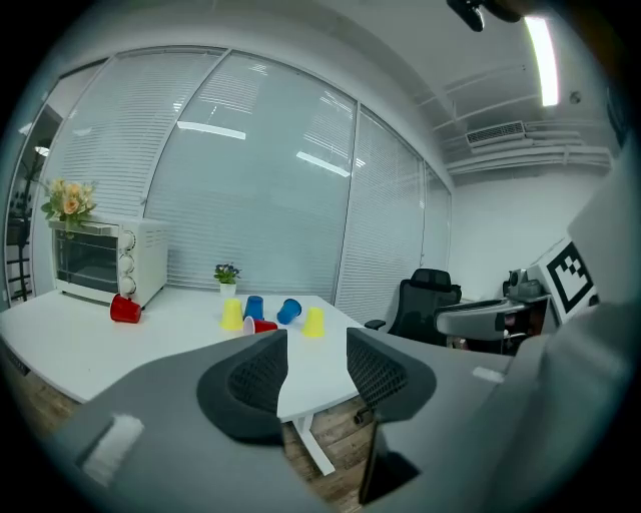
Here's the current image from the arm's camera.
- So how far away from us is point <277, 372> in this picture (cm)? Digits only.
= 9.8
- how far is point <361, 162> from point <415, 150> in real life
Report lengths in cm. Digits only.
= 102.5
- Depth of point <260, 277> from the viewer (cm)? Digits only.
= 73.5
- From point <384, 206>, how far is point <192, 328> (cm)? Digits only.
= 133.0
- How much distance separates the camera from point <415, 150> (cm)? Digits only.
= 139.2
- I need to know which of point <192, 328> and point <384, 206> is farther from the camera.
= point <384, 206>
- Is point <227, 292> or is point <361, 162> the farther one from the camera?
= point <361, 162>
